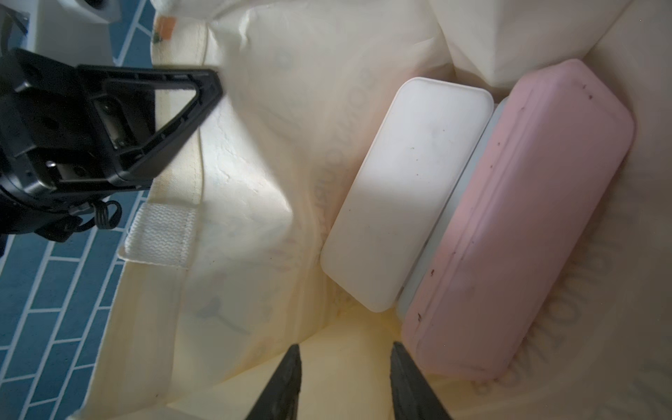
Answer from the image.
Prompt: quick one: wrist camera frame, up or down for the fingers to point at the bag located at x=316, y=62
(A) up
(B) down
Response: (A)

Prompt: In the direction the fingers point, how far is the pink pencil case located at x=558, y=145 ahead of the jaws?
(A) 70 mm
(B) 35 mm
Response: (A)

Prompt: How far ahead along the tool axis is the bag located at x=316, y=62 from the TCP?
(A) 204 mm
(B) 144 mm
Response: (B)

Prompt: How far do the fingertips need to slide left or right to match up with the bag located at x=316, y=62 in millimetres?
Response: 18 mm left.

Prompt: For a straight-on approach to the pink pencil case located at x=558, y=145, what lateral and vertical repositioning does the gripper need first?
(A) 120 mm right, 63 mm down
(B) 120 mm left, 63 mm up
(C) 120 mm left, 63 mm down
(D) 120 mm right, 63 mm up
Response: (D)

